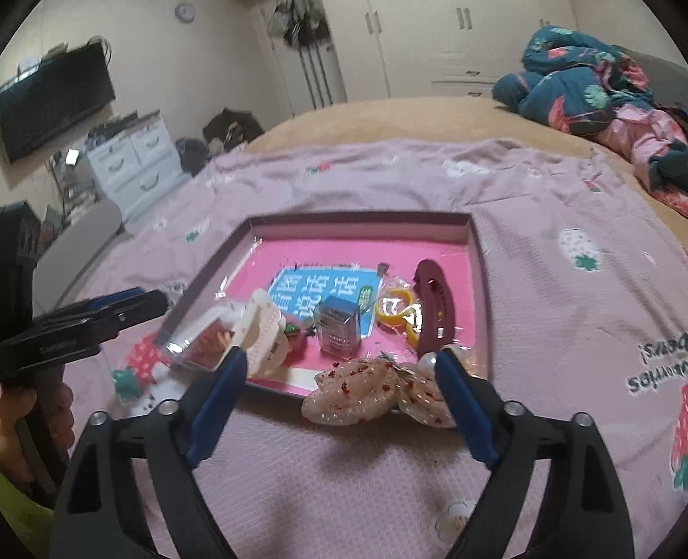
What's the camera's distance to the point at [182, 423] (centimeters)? 6.3
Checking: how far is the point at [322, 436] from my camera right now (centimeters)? 17.8
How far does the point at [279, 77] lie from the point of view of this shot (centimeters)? 256.4
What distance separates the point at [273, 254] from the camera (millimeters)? 357
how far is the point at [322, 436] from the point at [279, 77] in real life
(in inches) 140.3
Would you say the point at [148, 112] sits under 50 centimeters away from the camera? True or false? false
